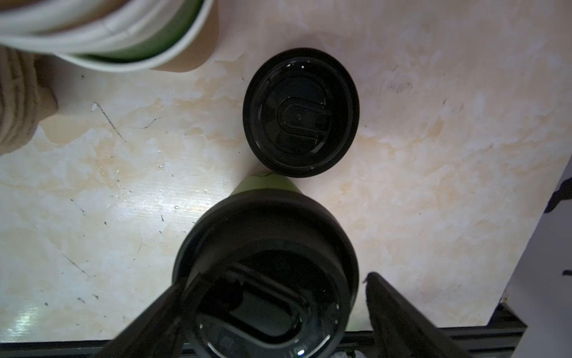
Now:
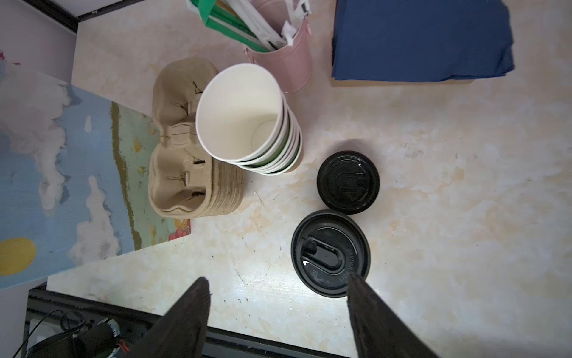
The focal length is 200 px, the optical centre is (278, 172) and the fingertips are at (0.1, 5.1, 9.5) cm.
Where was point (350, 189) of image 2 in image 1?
[301, 130]
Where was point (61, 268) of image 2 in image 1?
out of view
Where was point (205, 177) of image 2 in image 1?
out of view
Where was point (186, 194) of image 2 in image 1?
out of view
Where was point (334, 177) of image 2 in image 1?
[277, 102]
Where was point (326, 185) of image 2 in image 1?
[259, 115]
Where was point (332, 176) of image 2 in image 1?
[273, 99]
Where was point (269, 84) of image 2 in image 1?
out of view
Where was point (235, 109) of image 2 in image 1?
out of view
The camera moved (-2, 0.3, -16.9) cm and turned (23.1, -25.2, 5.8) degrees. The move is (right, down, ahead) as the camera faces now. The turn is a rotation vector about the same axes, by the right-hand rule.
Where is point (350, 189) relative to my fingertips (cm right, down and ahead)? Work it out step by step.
Same point in image 1: (301, 130)
Lens distortion: small
Corrected for the turn = (301, 130) rotated by (-23.1, 25.2, -5.8) degrees = (402, 205)
Disparity in x = 402 - 350 = 52 px
Pixels from centre = 402 - 278 = 124 px
Depth = (focal length * move right - pixels from centre * move ahead) / disparity = (200 * (-2) - 124 * (-16.9)) / 52 = (-400 - (-2095.6)) / 52 = 1695.6 / 52 = 32.6 cm
Right of the camera: about 11.7 cm
Down from the camera: about 2.6 cm
From the fingertips = (right, down, depth) - fingertips = (11.7, 2.6, 32.6) - (0.1, 5.1, 9.5) = (11.6, -2.5, 23.1) cm
Between the fingers? no
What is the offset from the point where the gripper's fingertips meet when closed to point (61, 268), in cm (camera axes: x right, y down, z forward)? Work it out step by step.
Same point in image 1: out of view, so can't triangulate
Estimated depth: about 21.6 cm
Right of the camera: about -23.5 cm
Down from the camera: about 9.7 cm
From the fingertips = (right, down, depth) - fingertips = (-23.5, 9.7, 21.6) - (0.1, 5.1, 9.5) = (-23.6, 4.6, 12.1) cm
Between the fingers? no
